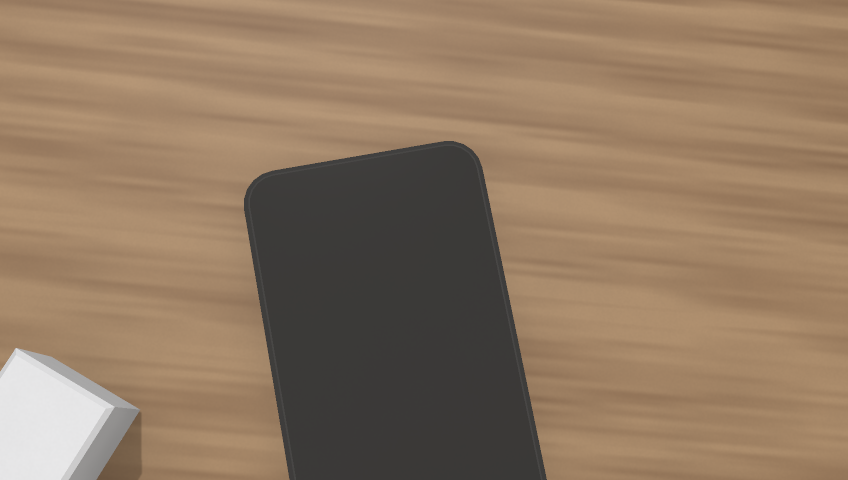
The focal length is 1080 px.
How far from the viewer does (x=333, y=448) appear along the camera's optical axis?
0.312m

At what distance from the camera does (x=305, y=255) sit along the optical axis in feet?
1.054

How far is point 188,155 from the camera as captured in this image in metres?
0.333

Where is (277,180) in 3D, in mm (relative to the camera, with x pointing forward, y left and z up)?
(325, 44, 18)

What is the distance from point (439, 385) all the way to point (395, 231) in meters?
0.048

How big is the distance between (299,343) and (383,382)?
1.07 inches

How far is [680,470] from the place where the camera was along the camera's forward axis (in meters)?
0.325

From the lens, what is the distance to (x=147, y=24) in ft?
1.114

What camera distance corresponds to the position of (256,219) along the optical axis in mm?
322

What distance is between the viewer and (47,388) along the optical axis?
11.12 inches

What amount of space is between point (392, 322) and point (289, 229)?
0.136ft

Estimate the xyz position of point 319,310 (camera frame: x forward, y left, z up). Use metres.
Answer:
(0.319, 0.031, -0.021)

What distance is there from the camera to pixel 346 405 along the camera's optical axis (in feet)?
1.031

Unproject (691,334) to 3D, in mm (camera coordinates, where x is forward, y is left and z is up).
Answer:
(332, -82, -29)

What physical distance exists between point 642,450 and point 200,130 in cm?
16.7

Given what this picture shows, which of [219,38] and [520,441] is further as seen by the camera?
[219,38]

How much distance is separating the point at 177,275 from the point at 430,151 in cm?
8.5

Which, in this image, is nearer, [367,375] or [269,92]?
[367,375]

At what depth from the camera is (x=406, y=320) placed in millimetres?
320

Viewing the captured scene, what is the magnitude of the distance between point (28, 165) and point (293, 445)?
0.387 ft
